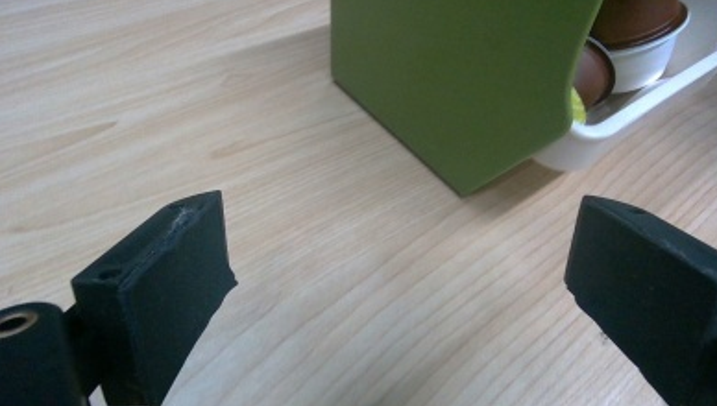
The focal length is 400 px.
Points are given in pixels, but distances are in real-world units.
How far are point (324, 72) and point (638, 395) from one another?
231 mm

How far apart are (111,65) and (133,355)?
25.5cm

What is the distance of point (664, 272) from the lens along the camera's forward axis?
6.6cm

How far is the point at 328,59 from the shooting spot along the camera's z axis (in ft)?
0.894

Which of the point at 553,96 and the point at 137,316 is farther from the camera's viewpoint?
the point at 553,96

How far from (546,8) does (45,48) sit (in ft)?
0.993

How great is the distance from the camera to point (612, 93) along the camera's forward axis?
0.675 feet

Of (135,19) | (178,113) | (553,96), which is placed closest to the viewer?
(553,96)

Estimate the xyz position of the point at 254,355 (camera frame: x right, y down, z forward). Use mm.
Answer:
(-38, 56, 148)

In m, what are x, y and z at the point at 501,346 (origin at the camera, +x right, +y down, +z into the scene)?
(0.055, 0.055, 0.154)

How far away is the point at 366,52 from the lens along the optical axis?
0.209 metres

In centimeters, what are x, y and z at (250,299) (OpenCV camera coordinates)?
(-4.3, 3.9, 16.1)

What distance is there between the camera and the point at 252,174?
0.666ft

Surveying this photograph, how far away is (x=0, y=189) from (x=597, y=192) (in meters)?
0.295

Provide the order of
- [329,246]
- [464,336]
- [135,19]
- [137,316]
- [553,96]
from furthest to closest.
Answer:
[135,19] → [329,246] → [464,336] → [553,96] → [137,316]

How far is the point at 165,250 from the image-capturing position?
71 millimetres

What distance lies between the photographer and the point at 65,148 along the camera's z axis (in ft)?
0.683

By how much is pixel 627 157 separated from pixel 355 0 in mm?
174

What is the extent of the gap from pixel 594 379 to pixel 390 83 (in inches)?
6.13

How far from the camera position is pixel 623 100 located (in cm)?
20.9

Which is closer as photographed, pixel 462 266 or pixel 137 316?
pixel 137 316

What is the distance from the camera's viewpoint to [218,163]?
20.7 centimetres
